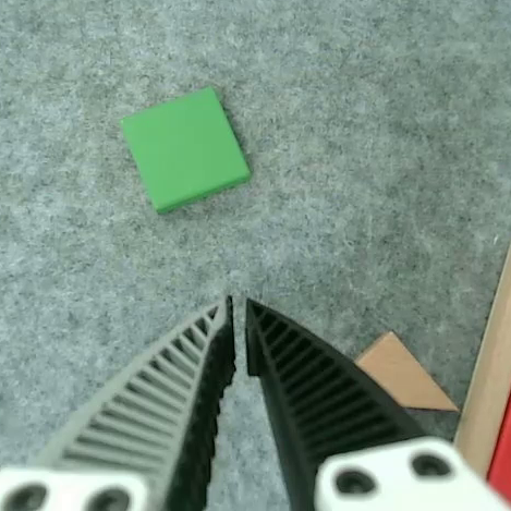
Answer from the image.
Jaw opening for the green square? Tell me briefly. Maybe 3.6 centimeters.
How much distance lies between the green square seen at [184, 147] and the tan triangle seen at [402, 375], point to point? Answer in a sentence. I'd say 10.8 centimeters.
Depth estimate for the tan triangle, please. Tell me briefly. 16.7 centimeters or so.
